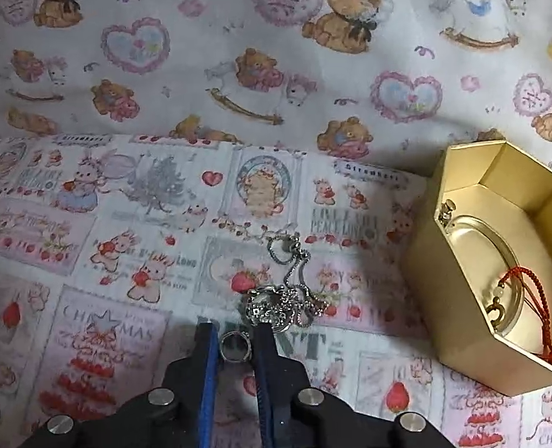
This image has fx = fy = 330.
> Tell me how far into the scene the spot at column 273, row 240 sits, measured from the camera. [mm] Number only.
152
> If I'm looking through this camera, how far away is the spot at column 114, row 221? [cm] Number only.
14.9
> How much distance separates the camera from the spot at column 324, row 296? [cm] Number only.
13.8
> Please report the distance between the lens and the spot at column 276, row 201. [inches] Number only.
6.5
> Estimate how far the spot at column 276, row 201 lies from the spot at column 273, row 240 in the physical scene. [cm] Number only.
2.2
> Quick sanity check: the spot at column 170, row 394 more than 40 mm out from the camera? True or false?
True
